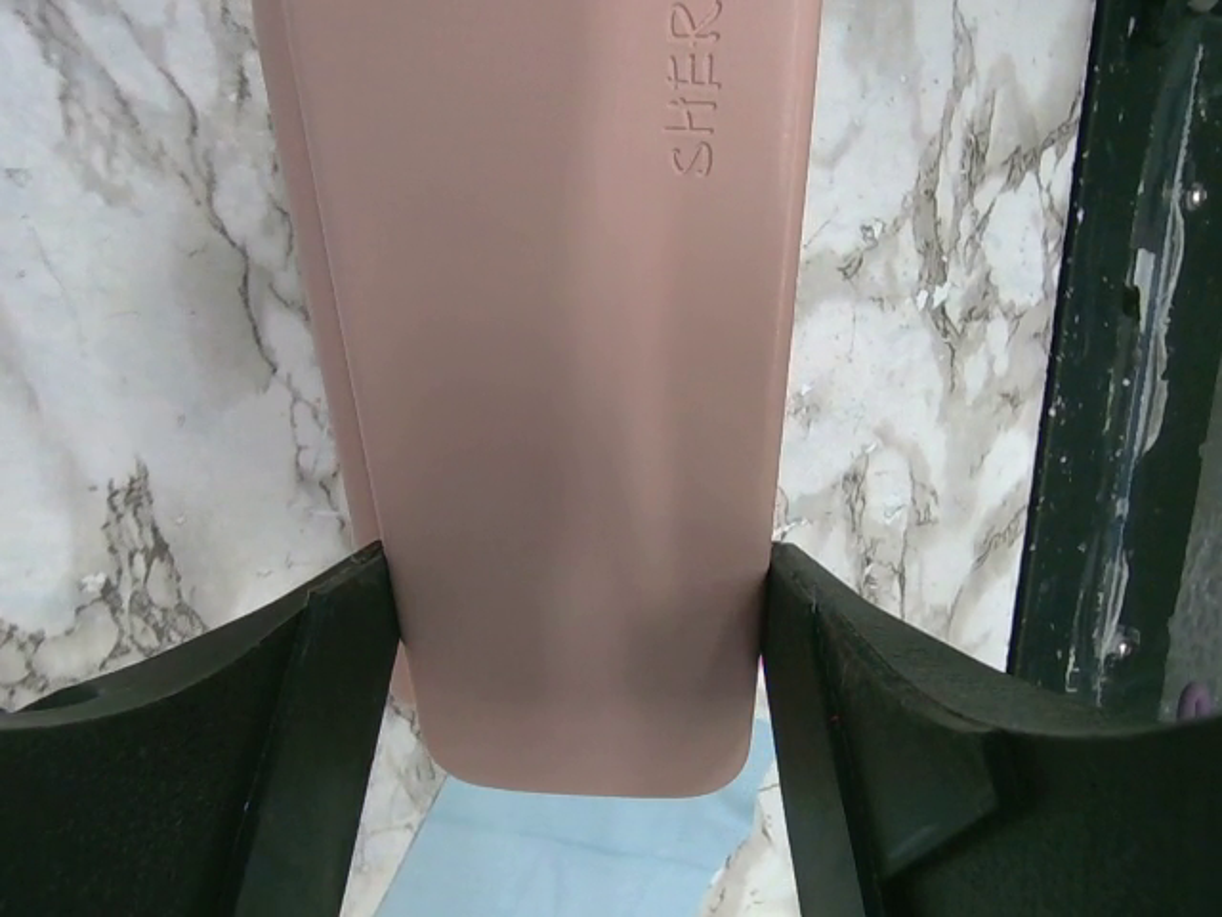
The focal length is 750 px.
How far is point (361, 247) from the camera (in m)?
0.104
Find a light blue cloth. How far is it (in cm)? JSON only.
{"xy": [493, 851], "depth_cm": 28.7}
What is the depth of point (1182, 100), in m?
0.358
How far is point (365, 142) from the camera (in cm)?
9.8
